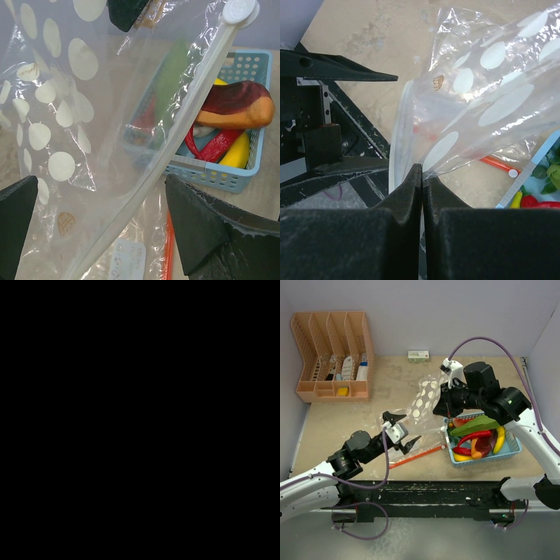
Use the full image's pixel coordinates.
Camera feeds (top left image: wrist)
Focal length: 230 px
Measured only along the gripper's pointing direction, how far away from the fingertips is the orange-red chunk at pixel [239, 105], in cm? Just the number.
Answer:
19.6
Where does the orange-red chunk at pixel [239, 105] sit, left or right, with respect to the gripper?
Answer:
right
